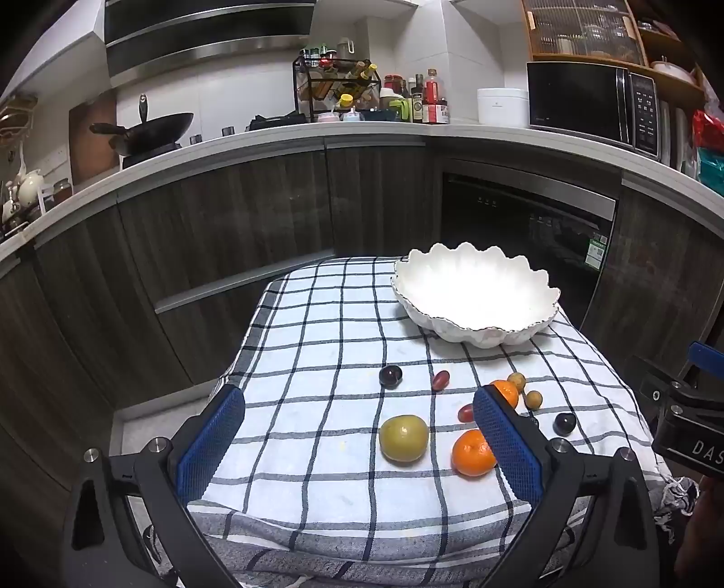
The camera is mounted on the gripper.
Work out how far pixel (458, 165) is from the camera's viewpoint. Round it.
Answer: 0.78 metres
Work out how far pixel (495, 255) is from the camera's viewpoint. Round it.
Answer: 0.51 metres
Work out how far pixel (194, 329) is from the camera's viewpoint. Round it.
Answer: 0.75 metres
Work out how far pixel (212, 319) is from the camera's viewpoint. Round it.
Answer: 0.77 metres
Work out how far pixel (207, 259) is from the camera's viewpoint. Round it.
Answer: 0.69 metres
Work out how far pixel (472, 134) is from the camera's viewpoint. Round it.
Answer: 0.64 metres
